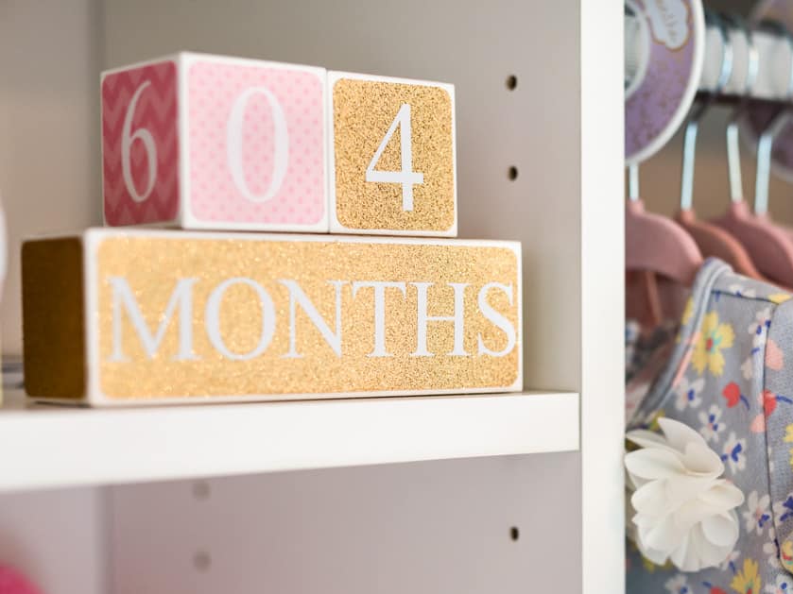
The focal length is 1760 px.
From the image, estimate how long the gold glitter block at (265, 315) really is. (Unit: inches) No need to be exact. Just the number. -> 5
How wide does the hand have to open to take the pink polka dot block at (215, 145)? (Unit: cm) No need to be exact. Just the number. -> 5
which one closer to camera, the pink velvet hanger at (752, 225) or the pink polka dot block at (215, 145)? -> pink polka dot block
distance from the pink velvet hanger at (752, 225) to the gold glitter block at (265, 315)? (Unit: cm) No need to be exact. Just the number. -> 25
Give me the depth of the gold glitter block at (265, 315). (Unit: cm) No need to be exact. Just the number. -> 46
